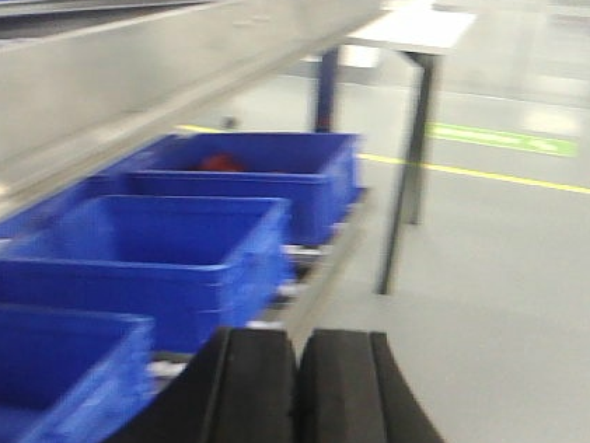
<question>Which of the surface at (10, 317) and the surface at (558, 241) is at the front, depth-wise?</question>
<answer>The surface at (10, 317)</answer>
<question>How far away from the viewer does the surface at (516, 272) sit?</question>
<answer>2.27 metres</answer>
<question>So is the surface at (463, 209) further from the camera than 5 metres, would you say? Reply YES or NO.</question>
<answer>NO</answer>
<question>Which object has the greater depth, the surface at (496, 306) or the surface at (199, 25)?</question>
<answer>The surface at (496, 306)</answer>
<question>Camera-to-surface at (259, 309) range?</question>
<answer>1.34 metres</answer>
<question>How far are the surface at (516, 272) and the surface at (10, 317) from each other?</question>
<answer>1.73 metres</answer>
<question>Determine the distance from the surface at (558, 241) to the surface at (199, 25).</question>
<answer>2.13 metres</answer>
